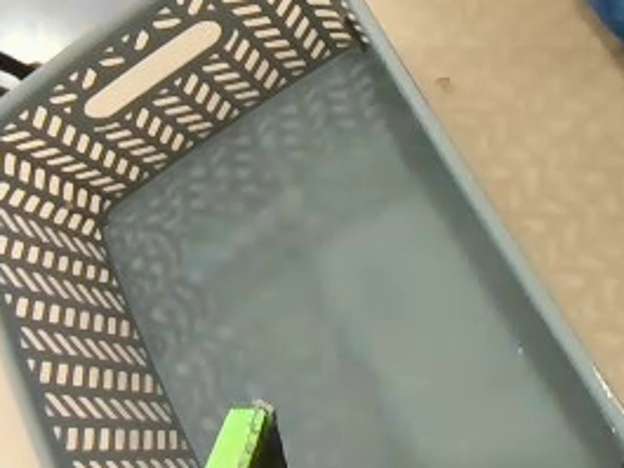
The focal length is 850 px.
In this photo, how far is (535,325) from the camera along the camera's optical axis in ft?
1.328

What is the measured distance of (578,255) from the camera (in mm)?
410

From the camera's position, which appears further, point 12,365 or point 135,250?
point 135,250

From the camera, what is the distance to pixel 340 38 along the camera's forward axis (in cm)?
46.5

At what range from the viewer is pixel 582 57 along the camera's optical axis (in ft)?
1.410

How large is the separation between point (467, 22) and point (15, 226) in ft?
0.892

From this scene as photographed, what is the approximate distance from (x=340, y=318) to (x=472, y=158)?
0.359ft

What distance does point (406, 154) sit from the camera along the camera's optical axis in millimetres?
452

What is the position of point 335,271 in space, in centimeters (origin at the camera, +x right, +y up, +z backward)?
(1.2, -2.0, -45.2)

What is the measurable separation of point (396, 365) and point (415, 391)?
0.054ft

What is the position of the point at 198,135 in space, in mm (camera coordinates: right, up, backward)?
(-67, 56, -493)

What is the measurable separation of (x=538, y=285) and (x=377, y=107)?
7.77 inches

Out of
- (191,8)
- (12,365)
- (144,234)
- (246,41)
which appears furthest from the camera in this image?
(144,234)

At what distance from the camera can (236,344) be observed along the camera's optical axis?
46.5 centimetres

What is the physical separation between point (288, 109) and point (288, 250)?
8.2 centimetres

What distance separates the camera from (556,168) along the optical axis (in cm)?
42.4

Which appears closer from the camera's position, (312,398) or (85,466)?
(85,466)

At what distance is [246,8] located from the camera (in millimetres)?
415

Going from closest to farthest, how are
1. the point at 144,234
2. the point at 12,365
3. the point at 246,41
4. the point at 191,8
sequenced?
the point at 12,365 < the point at 191,8 < the point at 246,41 < the point at 144,234

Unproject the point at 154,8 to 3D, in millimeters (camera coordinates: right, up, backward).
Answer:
(-77, 105, -391)

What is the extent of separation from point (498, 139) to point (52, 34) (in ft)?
4.984

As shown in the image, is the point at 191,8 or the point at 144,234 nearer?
the point at 191,8

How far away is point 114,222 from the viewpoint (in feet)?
1.680
